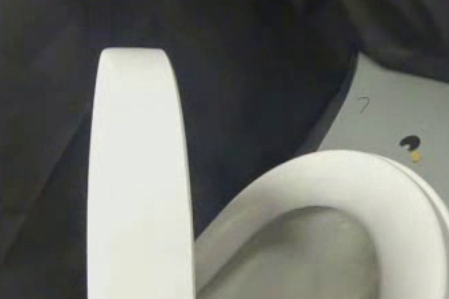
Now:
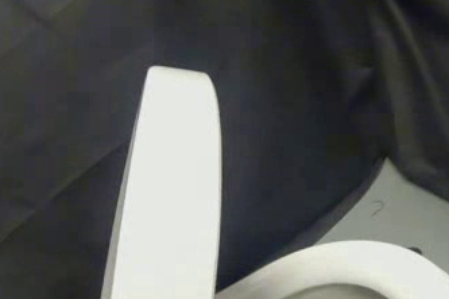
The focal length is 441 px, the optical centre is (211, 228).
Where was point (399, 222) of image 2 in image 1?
[389, 113]
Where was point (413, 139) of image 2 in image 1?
[375, 26]
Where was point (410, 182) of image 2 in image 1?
[388, 69]
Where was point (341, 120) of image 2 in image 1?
[298, 34]
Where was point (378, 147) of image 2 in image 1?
[346, 43]
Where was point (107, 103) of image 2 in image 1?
[53, 90]
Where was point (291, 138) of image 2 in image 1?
[252, 66]
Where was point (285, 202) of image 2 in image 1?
[270, 123]
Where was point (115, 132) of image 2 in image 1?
[73, 115]
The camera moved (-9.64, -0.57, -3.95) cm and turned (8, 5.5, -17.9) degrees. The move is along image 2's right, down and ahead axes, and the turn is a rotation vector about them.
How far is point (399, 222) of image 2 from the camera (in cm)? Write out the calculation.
Same point in image 1: (389, 113)
Lens distortion: too large to triangulate
Depth by eye ≈ 104.5 cm
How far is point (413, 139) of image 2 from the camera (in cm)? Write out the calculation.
Same point in image 1: (375, 26)
Lens distortion: too large to triangulate
Depth by eye ≈ 111.9 cm
